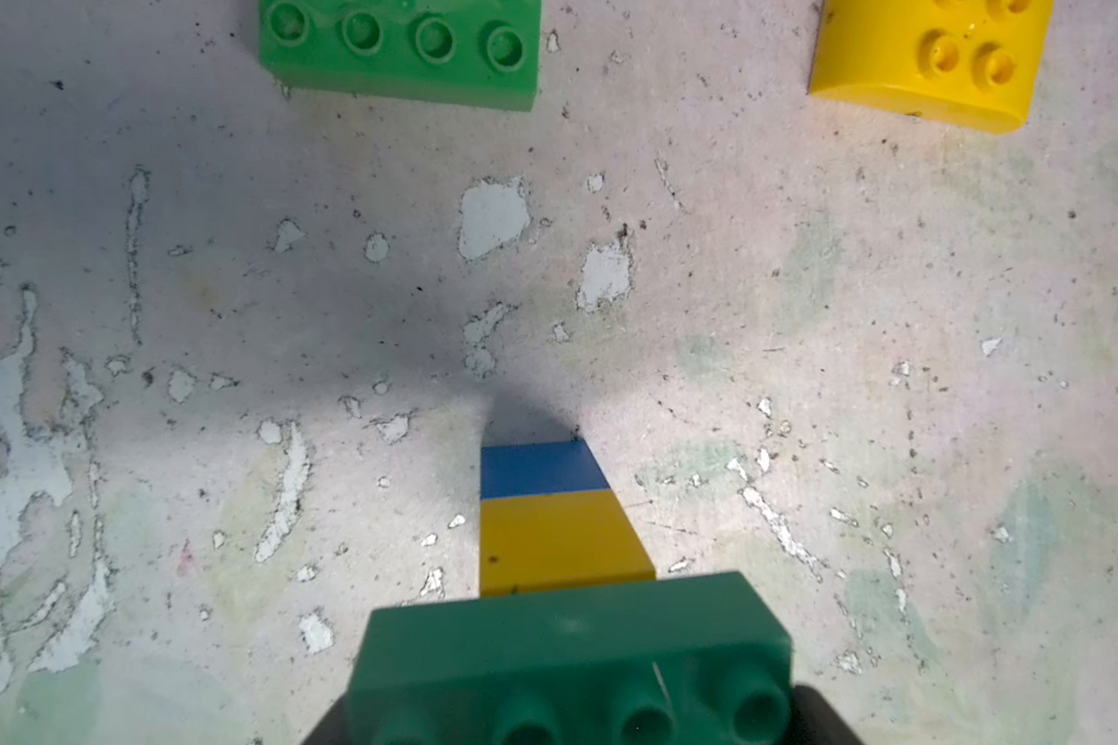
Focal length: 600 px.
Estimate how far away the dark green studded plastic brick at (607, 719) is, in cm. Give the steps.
Real span ≈ 5.6 cm
Edges: (352, 738), (791, 706)
Span in the image = √((791 - 352)² + (738 - 706)²) = 440 px
Depth = focal length · real span / span in the image = 600 · 5.6 / 440 = 7.6 cm
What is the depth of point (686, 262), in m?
0.173
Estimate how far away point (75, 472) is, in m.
0.162
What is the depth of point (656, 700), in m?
0.076
